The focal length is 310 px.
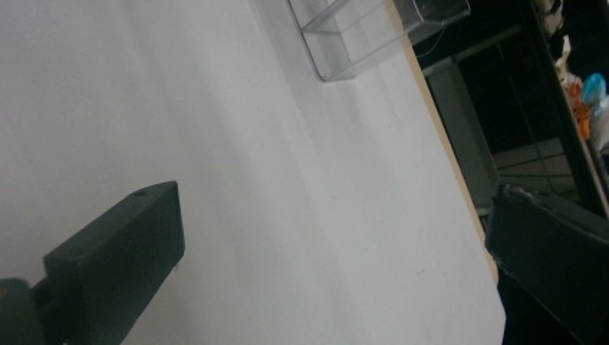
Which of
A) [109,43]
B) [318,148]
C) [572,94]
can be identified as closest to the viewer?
[109,43]

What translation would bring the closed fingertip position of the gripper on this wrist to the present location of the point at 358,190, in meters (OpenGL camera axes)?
(0.033, -0.008, -0.129)

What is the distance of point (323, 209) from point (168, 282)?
10.7 centimetres

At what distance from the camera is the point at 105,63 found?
0.137 meters

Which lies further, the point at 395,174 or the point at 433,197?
the point at 433,197

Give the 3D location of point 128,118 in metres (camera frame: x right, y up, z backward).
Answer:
(-0.078, 0.024, -0.138)

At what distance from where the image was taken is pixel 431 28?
0.202 metres

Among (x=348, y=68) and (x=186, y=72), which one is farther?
(x=348, y=68)

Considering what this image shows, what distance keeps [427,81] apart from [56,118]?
1756 millimetres

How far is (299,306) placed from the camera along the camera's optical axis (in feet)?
0.573

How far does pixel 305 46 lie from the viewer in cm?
24.2

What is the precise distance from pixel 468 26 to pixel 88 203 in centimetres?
171.2

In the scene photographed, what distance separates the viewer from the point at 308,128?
21.9 centimetres

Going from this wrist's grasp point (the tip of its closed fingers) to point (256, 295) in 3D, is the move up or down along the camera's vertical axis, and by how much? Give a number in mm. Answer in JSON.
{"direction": "down", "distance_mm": 56}

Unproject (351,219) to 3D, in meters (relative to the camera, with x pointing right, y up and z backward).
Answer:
(0.034, -0.034, -0.226)

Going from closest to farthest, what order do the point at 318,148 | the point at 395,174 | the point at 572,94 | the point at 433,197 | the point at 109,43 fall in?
the point at 109,43
the point at 318,148
the point at 395,174
the point at 433,197
the point at 572,94

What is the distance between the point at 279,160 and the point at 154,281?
12.4 cm

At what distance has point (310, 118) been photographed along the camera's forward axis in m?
0.225

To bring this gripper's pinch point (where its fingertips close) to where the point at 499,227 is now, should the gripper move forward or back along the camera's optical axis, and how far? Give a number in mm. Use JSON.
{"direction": "back", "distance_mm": 29}

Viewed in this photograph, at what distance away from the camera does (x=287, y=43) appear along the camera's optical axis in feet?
0.752

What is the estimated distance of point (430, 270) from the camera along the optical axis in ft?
0.936

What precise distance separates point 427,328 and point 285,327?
153 mm

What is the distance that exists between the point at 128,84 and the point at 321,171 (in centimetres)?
12.5

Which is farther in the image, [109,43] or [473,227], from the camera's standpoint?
[473,227]

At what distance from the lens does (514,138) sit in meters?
1.568

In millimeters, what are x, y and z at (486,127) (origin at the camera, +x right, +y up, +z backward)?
(953, 233, -1622)

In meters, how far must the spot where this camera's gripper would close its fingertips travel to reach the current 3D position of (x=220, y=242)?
0.069
